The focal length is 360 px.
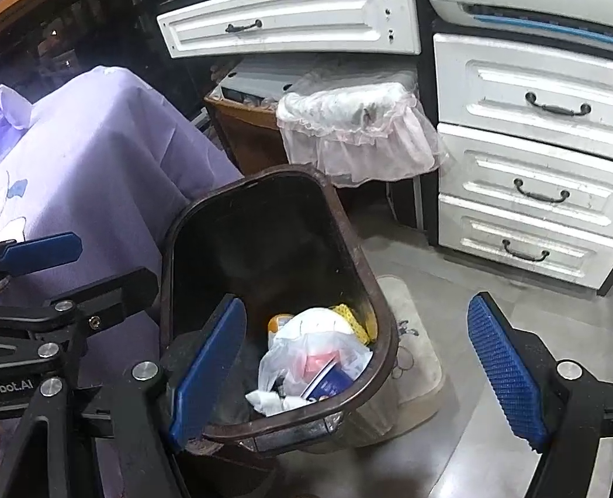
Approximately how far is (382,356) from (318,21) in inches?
23.35

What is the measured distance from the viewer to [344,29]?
21.88 inches

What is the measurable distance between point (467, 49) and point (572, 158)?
0.259m

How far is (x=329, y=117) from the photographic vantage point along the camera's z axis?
2.283 feet

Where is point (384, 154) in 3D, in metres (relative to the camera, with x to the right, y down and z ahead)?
(0.154, -0.188, 0.685)

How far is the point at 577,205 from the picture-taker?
52.5cm

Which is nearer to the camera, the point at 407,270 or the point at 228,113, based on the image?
the point at 407,270

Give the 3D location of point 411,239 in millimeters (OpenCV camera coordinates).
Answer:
(294, -23, 979)

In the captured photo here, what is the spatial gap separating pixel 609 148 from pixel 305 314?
1.858 feet

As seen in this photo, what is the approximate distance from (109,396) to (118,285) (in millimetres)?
63

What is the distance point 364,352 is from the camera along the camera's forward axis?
47.3 cm

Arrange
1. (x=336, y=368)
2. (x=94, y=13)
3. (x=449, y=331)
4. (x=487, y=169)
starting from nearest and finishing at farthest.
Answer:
1. (x=336, y=368)
2. (x=487, y=169)
3. (x=449, y=331)
4. (x=94, y=13)

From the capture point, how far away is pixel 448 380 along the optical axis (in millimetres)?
714

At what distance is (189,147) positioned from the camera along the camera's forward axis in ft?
1.478

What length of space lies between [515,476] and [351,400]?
59.5 cm

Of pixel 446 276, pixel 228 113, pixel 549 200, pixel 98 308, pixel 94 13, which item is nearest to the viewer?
pixel 98 308

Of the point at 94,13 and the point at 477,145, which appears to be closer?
the point at 477,145

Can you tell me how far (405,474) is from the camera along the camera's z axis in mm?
618

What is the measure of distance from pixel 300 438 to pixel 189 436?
0.653 ft

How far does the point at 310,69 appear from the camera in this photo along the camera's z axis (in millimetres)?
855

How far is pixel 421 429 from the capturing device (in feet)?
2.194

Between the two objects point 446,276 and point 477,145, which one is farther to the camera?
point 446,276

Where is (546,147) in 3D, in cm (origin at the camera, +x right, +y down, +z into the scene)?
(40.5, -16.5, 49.2)
